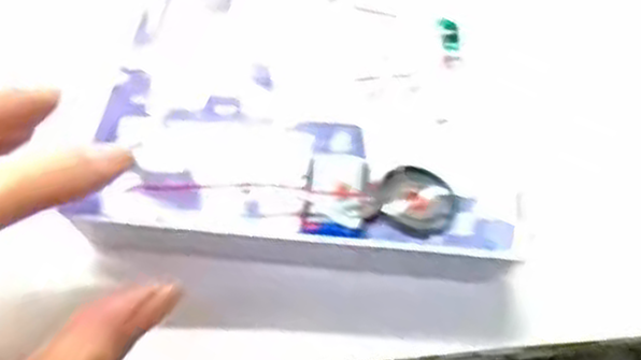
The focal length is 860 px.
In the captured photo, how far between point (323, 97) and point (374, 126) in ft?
0.066

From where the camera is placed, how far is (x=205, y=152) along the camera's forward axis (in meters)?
0.275

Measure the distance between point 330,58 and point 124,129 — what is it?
70mm

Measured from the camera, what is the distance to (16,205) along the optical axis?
0.208 metres

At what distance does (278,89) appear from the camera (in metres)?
0.286

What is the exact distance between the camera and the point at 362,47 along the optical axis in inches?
11.42

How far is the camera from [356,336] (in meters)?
0.281

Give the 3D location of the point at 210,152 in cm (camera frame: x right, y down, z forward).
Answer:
(-3.4, -0.9, 27.5)

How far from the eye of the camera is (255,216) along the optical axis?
26.6 cm

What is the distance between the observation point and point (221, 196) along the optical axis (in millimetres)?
268

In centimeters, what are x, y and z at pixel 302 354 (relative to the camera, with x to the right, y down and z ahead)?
(-0.5, 5.5, 27.9)

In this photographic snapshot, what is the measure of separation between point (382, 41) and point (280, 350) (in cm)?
10.7

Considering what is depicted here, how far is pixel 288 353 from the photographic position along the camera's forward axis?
27.8cm

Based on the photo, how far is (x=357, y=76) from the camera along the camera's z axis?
0.939 ft

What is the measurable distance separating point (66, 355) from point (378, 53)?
136mm

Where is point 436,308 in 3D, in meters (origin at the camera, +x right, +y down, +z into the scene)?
(0.038, 0.042, 0.282)

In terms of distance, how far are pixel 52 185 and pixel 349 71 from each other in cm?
11.0

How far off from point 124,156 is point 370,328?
0.103m
